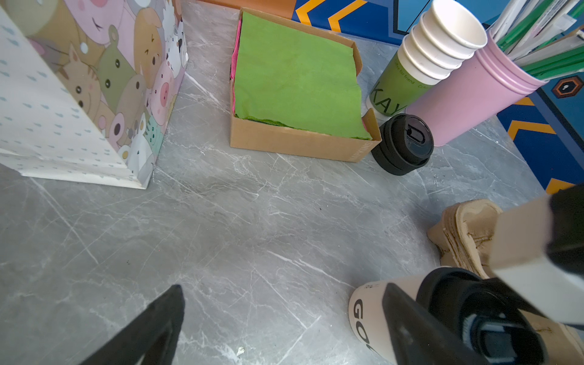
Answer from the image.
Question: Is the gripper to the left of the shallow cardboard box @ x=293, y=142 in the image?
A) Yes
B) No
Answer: A)

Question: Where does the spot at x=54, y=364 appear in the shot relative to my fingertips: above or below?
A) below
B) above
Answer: A)

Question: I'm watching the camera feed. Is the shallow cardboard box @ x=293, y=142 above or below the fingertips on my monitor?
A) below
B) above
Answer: B)

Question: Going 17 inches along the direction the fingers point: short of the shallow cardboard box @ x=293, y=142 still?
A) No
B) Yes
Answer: A)

